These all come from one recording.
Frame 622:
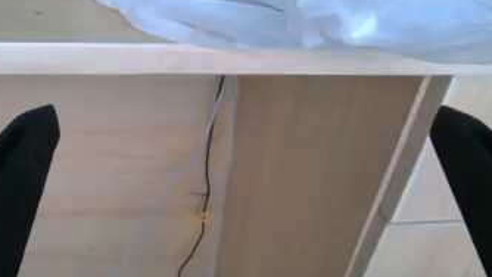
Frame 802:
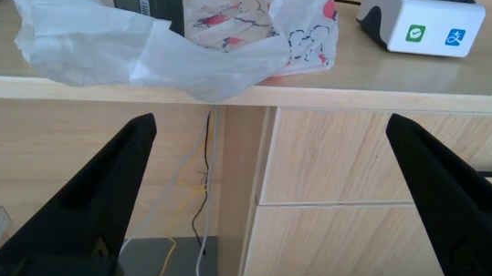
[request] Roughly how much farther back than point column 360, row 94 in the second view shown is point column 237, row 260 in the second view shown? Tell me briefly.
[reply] 222mm more distance.
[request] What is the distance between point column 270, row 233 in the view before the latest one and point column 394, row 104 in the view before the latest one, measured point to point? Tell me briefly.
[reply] It comes to 347mm.
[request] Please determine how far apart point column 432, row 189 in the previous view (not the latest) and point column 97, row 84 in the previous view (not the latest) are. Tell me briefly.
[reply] Roughly 550mm.
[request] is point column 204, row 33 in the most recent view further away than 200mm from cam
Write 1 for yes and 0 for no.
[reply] 1
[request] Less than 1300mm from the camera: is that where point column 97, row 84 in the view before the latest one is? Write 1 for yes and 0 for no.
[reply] 1
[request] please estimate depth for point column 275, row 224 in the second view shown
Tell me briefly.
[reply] I'd estimate 365mm.
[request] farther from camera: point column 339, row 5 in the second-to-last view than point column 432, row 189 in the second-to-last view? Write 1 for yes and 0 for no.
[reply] 0
